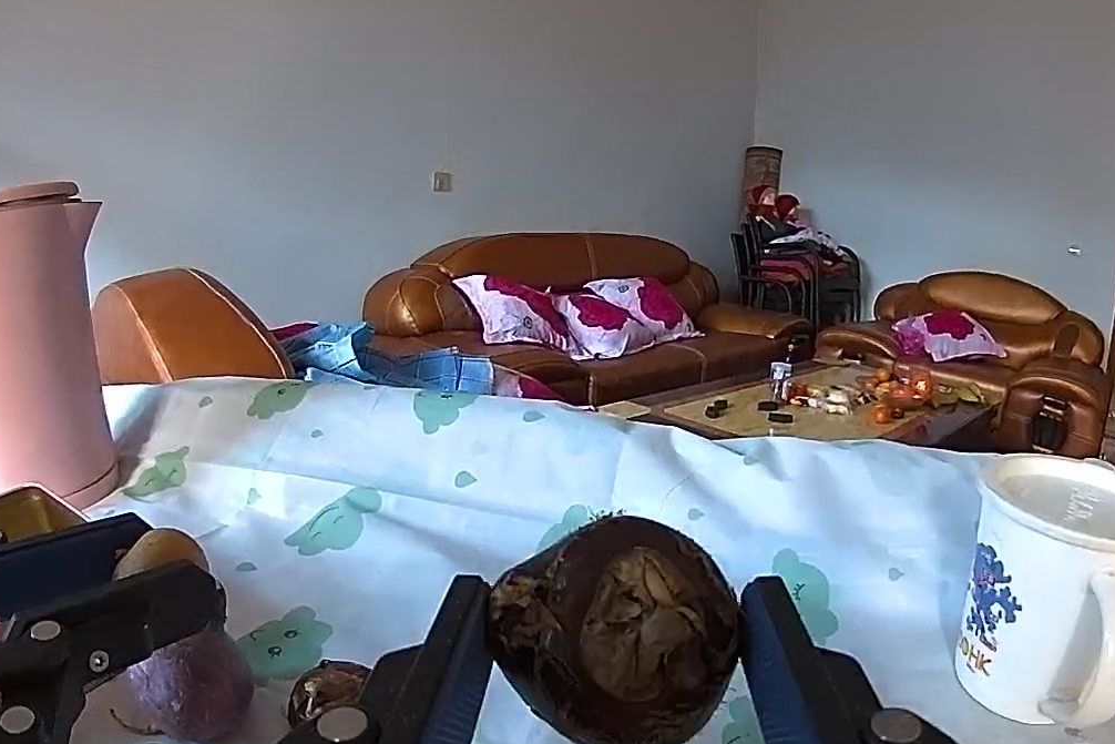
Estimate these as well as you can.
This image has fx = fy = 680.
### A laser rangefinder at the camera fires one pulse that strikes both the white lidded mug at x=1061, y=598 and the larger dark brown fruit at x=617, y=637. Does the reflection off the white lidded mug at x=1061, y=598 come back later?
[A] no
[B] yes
B

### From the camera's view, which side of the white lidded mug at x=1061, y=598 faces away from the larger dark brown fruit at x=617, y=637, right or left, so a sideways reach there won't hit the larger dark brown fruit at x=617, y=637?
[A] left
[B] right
B

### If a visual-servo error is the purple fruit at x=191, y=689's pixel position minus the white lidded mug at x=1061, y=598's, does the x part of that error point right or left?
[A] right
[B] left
B

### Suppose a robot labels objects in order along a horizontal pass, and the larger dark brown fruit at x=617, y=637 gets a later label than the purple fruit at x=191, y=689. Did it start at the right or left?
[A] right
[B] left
B

